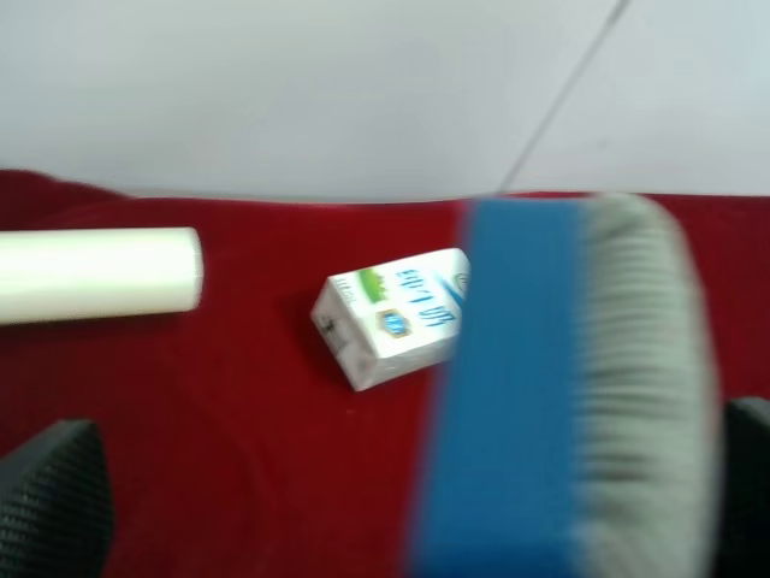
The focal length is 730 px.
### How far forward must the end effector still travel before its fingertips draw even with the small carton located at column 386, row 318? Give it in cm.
30.5 cm

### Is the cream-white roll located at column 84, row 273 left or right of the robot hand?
Left

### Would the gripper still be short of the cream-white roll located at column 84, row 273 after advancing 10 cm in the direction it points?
Yes

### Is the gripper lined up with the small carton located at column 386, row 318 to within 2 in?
No

